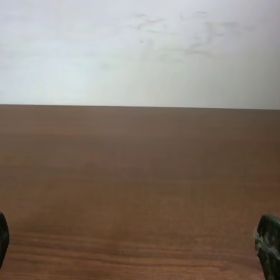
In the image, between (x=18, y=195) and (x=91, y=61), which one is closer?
(x=18, y=195)

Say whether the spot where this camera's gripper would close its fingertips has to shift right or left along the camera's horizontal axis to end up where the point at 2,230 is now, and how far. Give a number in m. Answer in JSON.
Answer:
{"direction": "left", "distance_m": 0.047}

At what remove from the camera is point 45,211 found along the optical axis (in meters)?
0.33

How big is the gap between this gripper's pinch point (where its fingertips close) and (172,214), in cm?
24.4

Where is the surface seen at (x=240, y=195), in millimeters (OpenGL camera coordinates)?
(142, -79, -360)

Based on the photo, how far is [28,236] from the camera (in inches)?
11.46

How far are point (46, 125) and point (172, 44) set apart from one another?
0.33m

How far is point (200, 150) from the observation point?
0.46m

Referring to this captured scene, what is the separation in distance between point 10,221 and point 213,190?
27.7 cm

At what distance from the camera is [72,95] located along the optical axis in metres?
0.62

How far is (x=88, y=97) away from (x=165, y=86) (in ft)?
0.63

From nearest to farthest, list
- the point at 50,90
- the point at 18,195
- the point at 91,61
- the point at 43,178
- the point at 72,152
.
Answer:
the point at 18,195 → the point at 43,178 → the point at 72,152 → the point at 91,61 → the point at 50,90

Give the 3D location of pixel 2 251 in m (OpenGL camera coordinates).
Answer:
(-0.050, -0.041, -0.090)

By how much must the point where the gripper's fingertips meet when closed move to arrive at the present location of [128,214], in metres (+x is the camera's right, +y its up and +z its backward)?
(-0.012, -0.062, -0.229)

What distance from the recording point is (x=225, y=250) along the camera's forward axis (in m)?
0.28

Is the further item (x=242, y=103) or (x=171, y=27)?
(x=242, y=103)

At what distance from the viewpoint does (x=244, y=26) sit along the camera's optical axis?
53.2 centimetres

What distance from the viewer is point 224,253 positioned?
280 millimetres

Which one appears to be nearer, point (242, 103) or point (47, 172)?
point (47, 172)

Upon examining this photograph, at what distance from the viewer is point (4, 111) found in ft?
1.96

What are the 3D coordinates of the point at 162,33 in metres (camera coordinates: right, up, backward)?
(0.049, 0.230, -0.543)

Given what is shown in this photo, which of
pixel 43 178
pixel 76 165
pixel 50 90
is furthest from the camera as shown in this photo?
pixel 50 90

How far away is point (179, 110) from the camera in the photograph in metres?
0.62

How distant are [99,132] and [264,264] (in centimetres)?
44.7

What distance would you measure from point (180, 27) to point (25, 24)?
1.106 ft

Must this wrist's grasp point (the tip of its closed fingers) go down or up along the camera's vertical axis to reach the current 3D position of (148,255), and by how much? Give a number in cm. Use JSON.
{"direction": "down", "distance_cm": 9.1}

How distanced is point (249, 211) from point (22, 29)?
56.5 cm
